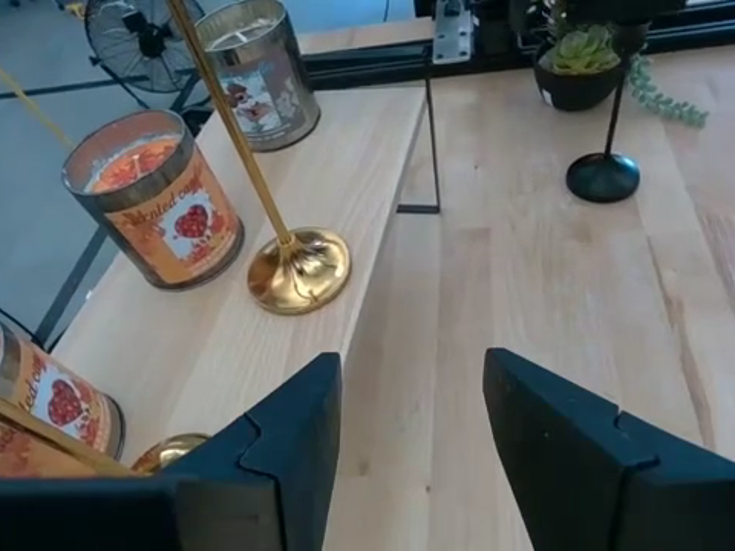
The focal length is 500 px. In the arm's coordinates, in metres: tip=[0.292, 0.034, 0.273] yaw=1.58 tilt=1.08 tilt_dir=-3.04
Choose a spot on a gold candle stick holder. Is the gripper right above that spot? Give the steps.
Gold candle stick holder: at (299, 274)
Where the gripper would land: below the picture
Gap right in the picture ≈ -0.070 m
Gap up in the picture ≈ 0.140 m
Picture right, in the arm's axes = (cos(yaw), sin(yaw)) = (cos(1.58), sin(1.58)) = (-0.009, 1.000)
Picture up, in the arm's axes = (-sin(yaw), cos(yaw)) = (-1.000, -0.009)
Move = gap right · picture right + gap up · picture up = -0.070 · (-0.009, 1.000) + 0.140 · (-1.000, -0.009) = (-0.139, -0.071) m
New position = tip + move = (0.292, 0.034) + (-0.139, -0.071) = (0.153, -0.037) m
Distance to move = √((-0.139)² + (-0.071)²) = 0.156 m
Lined up (within 0.02 m)? 0.156 ≥ 0.02, so no
